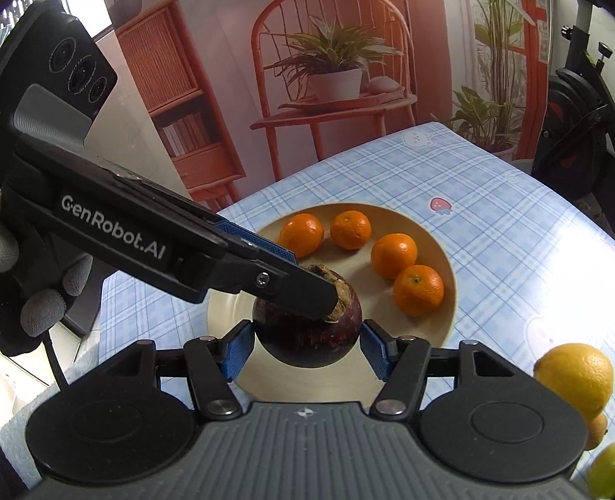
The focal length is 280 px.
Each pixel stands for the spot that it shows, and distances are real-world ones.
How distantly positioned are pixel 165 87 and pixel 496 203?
707mm

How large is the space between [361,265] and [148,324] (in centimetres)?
19.5

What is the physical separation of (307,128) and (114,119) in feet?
1.881

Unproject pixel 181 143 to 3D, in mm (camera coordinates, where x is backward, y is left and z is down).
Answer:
(-668, 318, -286)

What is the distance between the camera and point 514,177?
0.877 feet

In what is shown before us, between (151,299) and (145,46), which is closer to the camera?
(151,299)

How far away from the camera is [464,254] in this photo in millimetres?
209

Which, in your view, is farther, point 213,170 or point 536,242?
point 213,170

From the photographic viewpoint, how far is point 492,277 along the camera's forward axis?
0.616 feet

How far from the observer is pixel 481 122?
0.636m

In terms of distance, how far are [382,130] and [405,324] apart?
627mm

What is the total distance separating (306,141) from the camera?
27.40 inches

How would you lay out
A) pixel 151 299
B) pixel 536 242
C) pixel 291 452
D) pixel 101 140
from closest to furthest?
1. pixel 291 452
2. pixel 536 242
3. pixel 151 299
4. pixel 101 140

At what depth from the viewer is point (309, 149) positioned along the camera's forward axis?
711 millimetres

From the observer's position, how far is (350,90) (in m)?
0.602

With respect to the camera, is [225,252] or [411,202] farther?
[411,202]

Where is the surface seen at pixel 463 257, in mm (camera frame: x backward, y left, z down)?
(-207, -127, 3)

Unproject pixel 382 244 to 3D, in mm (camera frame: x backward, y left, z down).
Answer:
(-191, -53, -6)

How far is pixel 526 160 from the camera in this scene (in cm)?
72.2

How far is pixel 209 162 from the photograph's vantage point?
0.714 metres

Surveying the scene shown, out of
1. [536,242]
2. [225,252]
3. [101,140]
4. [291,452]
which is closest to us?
[291,452]

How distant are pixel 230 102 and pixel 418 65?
1.515 feet

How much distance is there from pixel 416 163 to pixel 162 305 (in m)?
0.316
